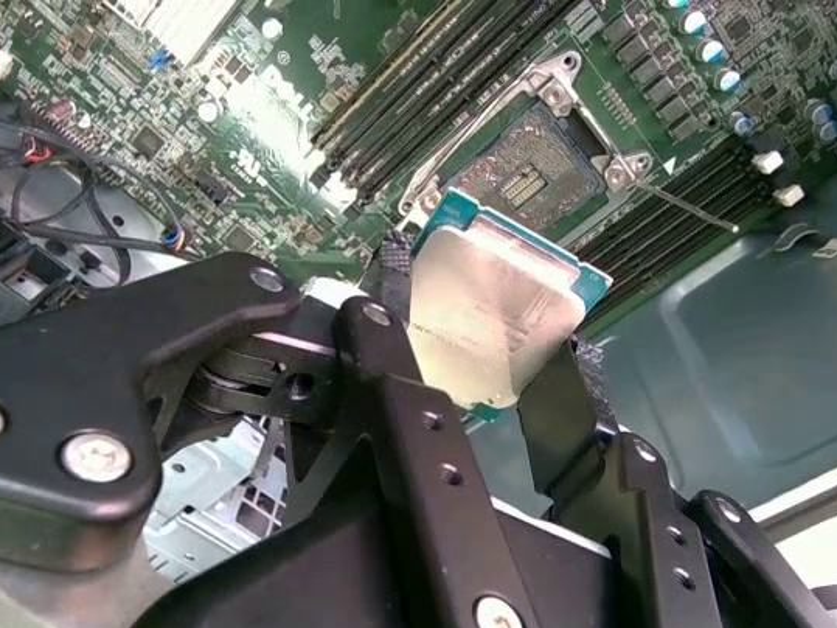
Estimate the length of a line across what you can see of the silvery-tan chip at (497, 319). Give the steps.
Physical span ≈ 4.0 cm
Edge pixels: (411, 268), (551, 351)
Span in the image = √((551 - 411)² + (351 - 268)²) = 163 px
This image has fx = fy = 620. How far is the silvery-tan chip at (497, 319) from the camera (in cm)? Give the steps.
Distance = focal length × physical span / span in the image = 620 × 4.0 / 163 = 15.2 cm
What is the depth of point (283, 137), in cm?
27.7
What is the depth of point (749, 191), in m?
0.281
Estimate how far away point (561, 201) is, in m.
0.287
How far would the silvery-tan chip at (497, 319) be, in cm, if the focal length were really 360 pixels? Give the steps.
Distance = focal length × physical span / span in the image = 360 × 4.0 / 163 = 8.8 cm
